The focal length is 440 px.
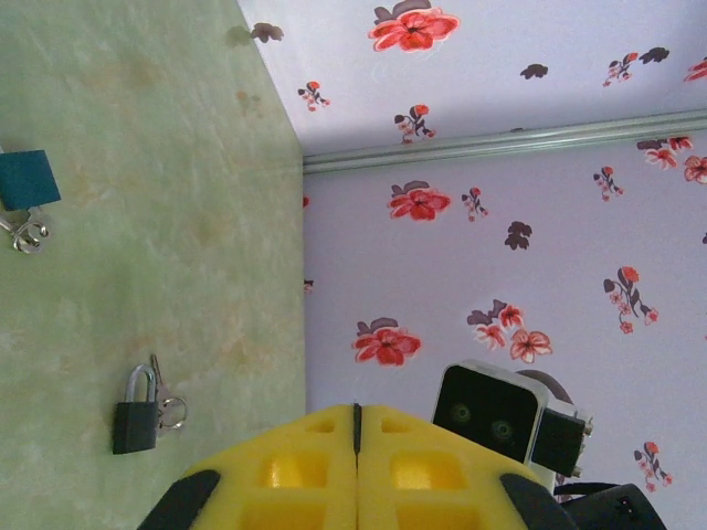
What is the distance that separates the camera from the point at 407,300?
2.560ft

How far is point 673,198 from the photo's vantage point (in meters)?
0.78

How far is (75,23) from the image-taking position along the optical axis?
24.6 centimetres

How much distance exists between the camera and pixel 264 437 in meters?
0.07

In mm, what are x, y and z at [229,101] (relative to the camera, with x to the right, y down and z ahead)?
(-137, -180, 474)

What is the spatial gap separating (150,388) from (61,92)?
0.593 ft

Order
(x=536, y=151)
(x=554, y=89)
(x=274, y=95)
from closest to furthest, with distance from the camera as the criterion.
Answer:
(x=274, y=95)
(x=554, y=89)
(x=536, y=151)

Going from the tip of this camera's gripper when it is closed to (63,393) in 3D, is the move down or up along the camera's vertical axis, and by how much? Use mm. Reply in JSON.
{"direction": "down", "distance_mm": 35}

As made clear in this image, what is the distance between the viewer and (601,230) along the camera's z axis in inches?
30.51

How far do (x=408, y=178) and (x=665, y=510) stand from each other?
67.5 cm

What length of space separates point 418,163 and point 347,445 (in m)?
0.82

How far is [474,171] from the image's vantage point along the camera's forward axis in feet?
2.74

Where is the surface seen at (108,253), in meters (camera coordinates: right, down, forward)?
(-0.146, -0.007, 0.258)

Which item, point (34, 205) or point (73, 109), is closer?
point (34, 205)

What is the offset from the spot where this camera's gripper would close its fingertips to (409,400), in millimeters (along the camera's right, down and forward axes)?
(92, 198, 633)

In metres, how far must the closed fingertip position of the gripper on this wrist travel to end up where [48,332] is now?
0.19

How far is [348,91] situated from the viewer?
2.283ft

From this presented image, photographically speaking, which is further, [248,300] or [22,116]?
[248,300]

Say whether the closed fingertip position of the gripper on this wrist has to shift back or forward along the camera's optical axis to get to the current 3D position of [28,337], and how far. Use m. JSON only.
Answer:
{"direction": "forward", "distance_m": 0.102}

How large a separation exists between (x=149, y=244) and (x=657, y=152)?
2.919 ft

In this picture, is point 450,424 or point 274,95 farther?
point 274,95

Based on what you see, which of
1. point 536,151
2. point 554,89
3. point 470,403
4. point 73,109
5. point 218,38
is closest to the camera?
point 470,403

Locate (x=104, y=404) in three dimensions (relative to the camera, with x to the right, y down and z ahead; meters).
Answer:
(-0.140, 0.079, 0.242)

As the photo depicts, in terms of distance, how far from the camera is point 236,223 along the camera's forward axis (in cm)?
46.9

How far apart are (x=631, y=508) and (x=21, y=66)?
37.9 cm

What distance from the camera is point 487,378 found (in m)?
0.18

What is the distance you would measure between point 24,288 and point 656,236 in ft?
2.92
